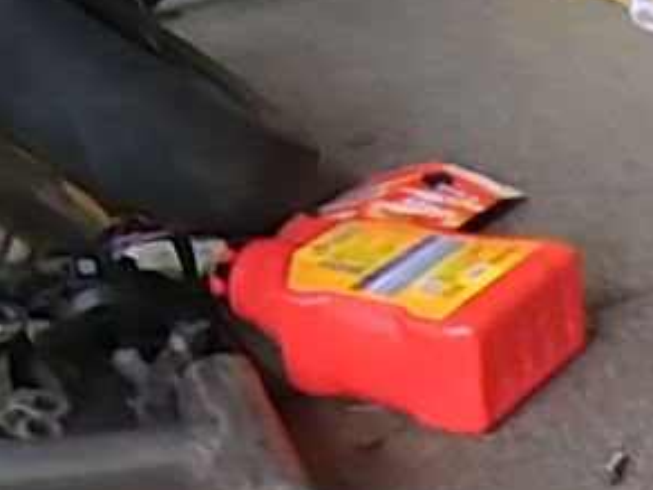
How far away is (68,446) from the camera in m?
0.693

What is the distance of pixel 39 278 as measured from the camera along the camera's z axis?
94.1 cm

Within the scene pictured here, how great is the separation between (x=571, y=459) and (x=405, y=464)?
0.087 meters

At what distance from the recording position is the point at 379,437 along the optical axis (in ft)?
2.500

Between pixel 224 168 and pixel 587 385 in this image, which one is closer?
pixel 587 385

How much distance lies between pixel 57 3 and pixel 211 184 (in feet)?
0.518

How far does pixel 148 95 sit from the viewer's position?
2.816 ft

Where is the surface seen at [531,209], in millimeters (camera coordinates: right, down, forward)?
(154, -27, 1047)

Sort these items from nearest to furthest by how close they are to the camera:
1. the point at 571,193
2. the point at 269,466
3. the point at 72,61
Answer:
1. the point at 269,466
2. the point at 72,61
3. the point at 571,193

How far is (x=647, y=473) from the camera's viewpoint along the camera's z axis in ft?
2.223

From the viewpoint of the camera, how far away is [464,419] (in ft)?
2.454

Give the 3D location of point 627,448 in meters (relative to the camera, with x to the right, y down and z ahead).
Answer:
(0.153, 0.104, 0.708)

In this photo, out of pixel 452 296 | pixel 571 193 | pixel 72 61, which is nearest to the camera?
pixel 452 296

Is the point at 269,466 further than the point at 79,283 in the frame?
No

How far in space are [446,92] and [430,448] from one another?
2.114ft

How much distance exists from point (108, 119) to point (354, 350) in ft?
0.723

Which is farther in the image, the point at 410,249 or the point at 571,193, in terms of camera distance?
the point at 571,193

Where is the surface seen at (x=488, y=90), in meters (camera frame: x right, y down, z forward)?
(0.153, -0.146, 1.319)

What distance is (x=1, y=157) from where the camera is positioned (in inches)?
42.06

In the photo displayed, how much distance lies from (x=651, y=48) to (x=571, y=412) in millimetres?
819

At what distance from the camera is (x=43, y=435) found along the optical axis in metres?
0.711

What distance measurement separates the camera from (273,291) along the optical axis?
2.661 ft

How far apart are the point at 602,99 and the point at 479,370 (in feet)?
2.022
